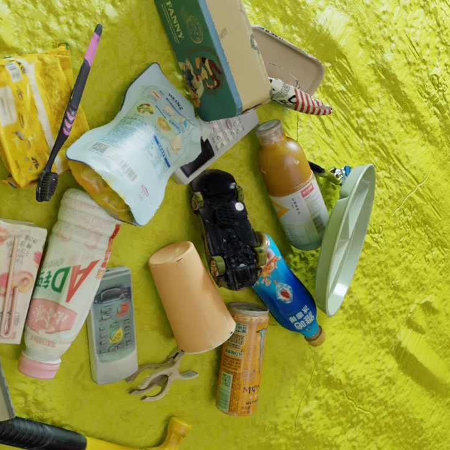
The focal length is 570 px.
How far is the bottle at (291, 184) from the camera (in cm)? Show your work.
Edges: (268, 121), (314, 249)
True size across the view ≈ 18.8 cm
Apparent size = √((314 - 268)² + (249 - 121)²) = 136 px
Depth = focal length · true size / apparent size = 570 · 18.8 / 136 = 78.8 cm
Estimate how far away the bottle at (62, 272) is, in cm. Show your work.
Edges: (90, 196), (30, 377)
True size across the view ≈ 20.0 cm
Apparent size = √((90 - 30)² + (377 - 196)²) = 191 px
Depth = focal length · true size / apparent size = 570 · 20.0 / 191 = 59.7 cm
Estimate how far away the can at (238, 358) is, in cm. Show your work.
Edges: (249, 302), (233, 416)
True size across the view ≈ 15.6 cm
Apparent size = √((249 - 233)² + (416 - 302)²) = 115 px
Depth = focal length · true size / apparent size = 570 · 15.6 / 115 = 77.3 cm
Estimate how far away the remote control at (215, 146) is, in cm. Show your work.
Edges: (173, 179), (255, 110)
True size across the view ≈ 13.4 cm
Apparent size = √((255 - 173)² + (179 - 110)²) = 107 px
Depth = focal length · true size / apparent size = 570 · 13.4 / 107 = 71.4 cm
